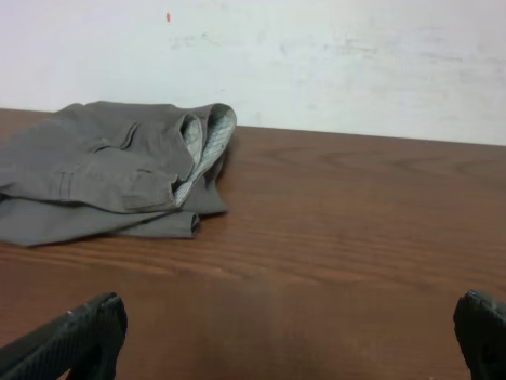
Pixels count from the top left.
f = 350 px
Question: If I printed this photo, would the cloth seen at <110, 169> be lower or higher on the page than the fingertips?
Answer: higher

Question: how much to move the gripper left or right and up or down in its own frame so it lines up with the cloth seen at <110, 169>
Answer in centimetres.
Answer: 18.6 left, 7.0 down

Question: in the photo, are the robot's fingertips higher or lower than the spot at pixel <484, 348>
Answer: higher

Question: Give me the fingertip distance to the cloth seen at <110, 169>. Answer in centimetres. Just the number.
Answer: 32.5

